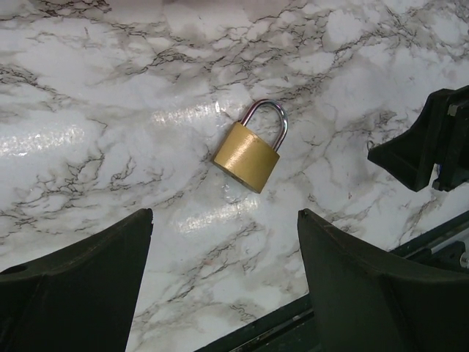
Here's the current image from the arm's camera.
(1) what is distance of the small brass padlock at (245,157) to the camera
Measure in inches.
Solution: Its depth is about 11.9 in.
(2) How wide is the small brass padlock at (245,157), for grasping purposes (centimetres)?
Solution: About 6.2 cm, judging by the image.
